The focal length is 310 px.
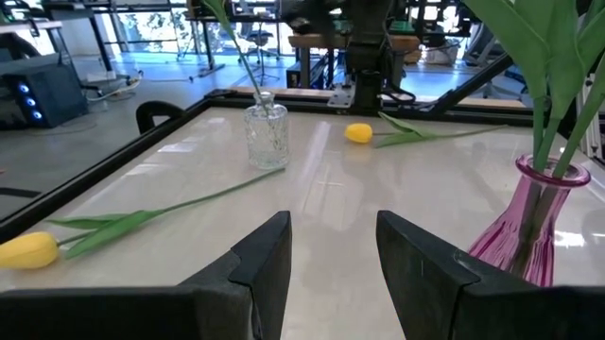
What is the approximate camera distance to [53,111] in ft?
10.370

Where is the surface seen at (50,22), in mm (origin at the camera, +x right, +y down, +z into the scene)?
(-2737, -1619, 3256)

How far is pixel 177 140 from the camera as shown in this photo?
57.3 centimetres

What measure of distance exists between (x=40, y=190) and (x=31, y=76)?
5.211 feet

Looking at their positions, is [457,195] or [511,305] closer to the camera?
[511,305]

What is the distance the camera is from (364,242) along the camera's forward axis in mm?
334

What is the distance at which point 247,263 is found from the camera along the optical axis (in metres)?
0.068

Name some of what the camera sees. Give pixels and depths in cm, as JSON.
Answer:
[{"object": "pink vase", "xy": [539, 223], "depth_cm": 18.1}]

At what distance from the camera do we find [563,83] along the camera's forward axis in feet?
0.522

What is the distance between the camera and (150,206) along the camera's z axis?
394 mm

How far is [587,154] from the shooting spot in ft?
1.690

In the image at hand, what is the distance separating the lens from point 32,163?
96.30 inches

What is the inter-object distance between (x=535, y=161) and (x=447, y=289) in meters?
0.156

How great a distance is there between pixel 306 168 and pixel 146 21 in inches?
209.04

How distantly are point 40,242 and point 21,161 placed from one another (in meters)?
3.007

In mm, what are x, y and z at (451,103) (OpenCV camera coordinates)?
(301, -144, 629)

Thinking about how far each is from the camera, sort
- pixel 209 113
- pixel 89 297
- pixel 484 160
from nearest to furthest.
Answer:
pixel 89 297 → pixel 484 160 → pixel 209 113

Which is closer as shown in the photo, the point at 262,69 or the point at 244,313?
the point at 244,313
